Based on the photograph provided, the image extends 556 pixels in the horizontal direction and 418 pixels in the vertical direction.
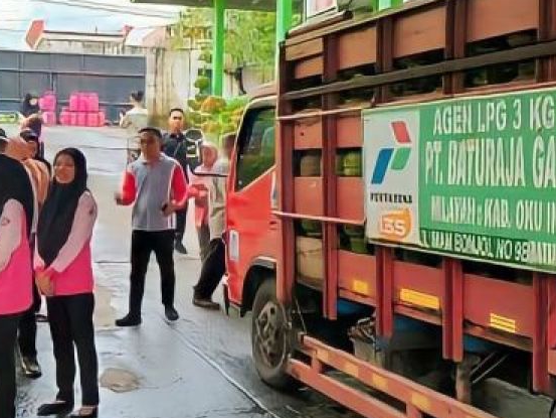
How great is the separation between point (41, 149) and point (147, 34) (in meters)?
36.8

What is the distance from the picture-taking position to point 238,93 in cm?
2508

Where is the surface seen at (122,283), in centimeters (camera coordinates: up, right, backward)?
(-91, -190, -975)

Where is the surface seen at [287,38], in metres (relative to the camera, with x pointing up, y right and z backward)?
(1.07, 0.05, -5.23)

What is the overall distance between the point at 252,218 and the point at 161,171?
70.5 inches

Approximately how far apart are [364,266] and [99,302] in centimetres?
484

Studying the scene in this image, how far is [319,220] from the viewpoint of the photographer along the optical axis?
4724 millimetres

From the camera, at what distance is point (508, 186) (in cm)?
331

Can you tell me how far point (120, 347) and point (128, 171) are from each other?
1.72 meters

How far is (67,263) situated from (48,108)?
29.7 meters

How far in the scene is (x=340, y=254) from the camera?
15.3 ft

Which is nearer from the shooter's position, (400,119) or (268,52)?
(400,119)

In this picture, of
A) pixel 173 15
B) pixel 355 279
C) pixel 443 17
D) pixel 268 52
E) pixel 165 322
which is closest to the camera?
pixel 443 17

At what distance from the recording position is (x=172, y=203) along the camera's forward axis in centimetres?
734

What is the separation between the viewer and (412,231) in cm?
389

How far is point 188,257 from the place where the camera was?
12004 mm

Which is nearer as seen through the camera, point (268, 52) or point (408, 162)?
point (408, 162)

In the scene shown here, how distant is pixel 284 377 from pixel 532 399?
5.44 feet

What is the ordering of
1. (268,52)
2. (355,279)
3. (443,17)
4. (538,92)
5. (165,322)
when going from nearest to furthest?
(538,92) → (443,17) → (355,279) → (165,322) → (268,52)

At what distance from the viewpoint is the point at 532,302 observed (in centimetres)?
325

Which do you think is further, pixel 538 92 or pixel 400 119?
pixel 400 119

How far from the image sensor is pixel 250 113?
238 inches

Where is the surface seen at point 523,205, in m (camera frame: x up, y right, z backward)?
(0.01, 0.92, -3.24)
